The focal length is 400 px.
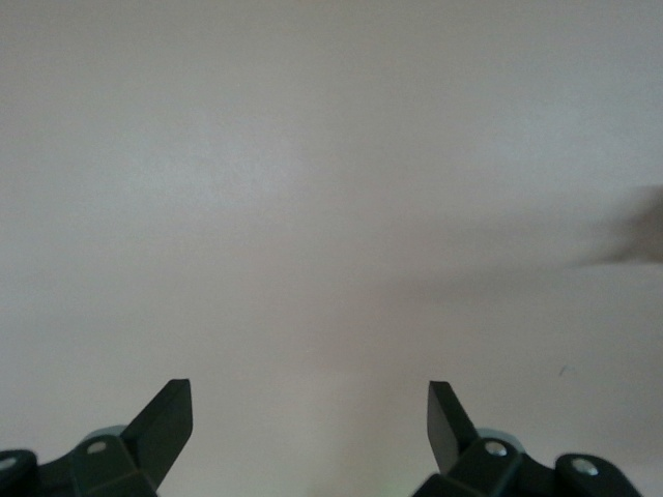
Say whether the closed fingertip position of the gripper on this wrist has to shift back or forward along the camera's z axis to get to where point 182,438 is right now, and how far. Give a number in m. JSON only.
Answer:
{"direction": "back", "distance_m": 0.021}

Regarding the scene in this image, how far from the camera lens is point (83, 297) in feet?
2.144

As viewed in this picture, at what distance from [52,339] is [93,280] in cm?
13.0

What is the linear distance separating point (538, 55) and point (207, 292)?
61.4cm

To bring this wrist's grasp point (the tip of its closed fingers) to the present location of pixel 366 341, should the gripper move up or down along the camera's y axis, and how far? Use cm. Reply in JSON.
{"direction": "down", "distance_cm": 8.0}

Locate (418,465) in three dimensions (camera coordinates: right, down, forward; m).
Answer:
(0.142, 0.362, 0.680)

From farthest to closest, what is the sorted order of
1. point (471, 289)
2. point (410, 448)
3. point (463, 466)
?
point (410, 448), point (471, 289), point (463, 466)

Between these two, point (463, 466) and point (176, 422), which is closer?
point (463, 466)

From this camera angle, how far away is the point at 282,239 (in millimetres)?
629

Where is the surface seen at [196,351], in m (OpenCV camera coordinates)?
(-0.229, 0.163, 0.662)

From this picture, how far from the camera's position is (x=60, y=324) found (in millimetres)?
662

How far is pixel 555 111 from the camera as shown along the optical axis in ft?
1.929

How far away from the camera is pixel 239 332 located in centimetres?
65.5

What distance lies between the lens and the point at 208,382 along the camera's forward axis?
67.0cm

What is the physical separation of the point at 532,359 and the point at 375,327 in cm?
26.1

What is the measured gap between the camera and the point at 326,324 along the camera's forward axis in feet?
2.125

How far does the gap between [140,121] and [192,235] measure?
189 mm

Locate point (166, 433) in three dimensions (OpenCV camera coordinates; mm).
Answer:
(-54, 58, 128)

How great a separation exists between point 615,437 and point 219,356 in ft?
2.203

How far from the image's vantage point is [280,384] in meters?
0.666

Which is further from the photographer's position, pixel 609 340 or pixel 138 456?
pixel 609 340

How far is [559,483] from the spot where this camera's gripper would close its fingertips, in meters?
0.094

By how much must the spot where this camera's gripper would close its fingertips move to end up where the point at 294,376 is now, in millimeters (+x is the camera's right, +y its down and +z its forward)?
(-56, 142, 499)

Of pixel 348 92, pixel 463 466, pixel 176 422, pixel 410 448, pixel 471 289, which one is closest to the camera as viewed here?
pixel 463 466

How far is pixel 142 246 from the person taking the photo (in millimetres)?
638

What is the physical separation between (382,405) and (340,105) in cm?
48.4
